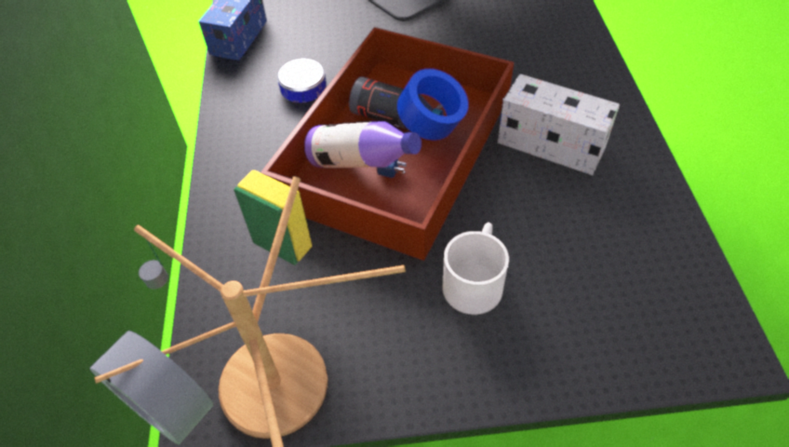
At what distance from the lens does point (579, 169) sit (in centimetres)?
100.6

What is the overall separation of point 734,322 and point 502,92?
1.610 feet

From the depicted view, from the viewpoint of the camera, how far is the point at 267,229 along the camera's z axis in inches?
30.75

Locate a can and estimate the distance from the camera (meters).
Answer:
(301, 80), 1.110 meters

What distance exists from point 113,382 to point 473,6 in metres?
1.00

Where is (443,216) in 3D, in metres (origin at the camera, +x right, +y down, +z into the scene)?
(0.072, -0.010, 0.936)

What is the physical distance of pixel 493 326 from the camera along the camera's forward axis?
2.773 ft

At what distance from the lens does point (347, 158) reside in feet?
3.09

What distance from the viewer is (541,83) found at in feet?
3.27

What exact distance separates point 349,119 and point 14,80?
534 millimetres

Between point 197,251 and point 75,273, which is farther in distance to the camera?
point 75,273

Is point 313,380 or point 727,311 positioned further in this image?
point 727,311

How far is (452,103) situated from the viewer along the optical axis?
3.356 ft

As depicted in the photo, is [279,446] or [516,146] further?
[516,146]

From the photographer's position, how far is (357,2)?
1308 millimetres

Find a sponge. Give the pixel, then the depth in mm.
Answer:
(267, 215), 752 mm

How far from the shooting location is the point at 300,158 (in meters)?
1.02

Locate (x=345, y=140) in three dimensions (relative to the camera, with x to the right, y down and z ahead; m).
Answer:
(-0.072, -0.122, 0.932)

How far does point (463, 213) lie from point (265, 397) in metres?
0.45
